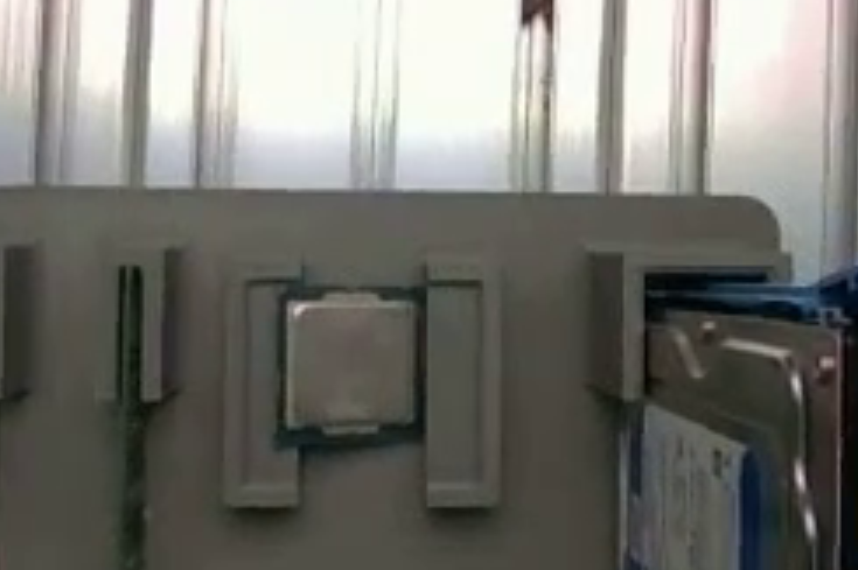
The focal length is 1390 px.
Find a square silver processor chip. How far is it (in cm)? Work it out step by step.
Location: (351, 340)
Edges: (350, 291), (350, 435)
Apparent size = 435 - 291 = 144 px
Physical size ≈ 3.4 cm
Distance = focal length × physical size / apparent size = 1390 × 3.4 / 144 = 32.8 cm
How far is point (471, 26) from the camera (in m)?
0.35
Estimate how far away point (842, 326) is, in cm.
20.3
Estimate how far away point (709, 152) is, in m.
0.35
